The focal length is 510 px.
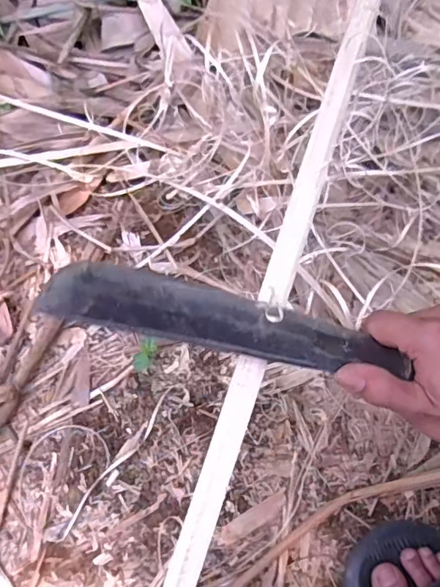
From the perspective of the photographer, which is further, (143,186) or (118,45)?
(118,45)

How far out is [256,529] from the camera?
0.472m

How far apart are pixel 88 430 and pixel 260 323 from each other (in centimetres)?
29.3

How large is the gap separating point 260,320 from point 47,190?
38.4 centimetres

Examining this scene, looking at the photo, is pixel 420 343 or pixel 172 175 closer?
pixel 420 343

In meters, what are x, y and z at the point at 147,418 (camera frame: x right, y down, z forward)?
(-0.073, 0.130, 0.509)

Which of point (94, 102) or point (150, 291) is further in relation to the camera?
point (94, 102)

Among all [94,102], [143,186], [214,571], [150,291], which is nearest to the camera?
[150,291]

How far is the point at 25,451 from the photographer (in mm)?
498

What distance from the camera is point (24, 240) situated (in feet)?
1.899

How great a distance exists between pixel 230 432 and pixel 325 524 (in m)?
0.262

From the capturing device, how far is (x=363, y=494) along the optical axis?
0.467 metres

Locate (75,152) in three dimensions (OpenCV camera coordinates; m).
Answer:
(-0.157, -0.148, 0.606)

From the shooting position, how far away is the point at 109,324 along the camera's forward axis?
241 mm

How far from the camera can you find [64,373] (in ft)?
1.738

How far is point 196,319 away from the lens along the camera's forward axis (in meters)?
0.265

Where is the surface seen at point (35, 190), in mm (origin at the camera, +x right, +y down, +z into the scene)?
(-195, -104, 583)

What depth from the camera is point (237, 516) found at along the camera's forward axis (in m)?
0.474

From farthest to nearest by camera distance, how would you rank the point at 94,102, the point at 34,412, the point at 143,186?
the point at 94,102
the point at 143,186
the point at 34,412

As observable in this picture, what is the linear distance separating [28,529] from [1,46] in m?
0.582

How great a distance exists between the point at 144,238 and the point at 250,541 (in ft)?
1.097

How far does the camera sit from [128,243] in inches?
22.49

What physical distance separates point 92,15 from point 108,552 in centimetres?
63.8
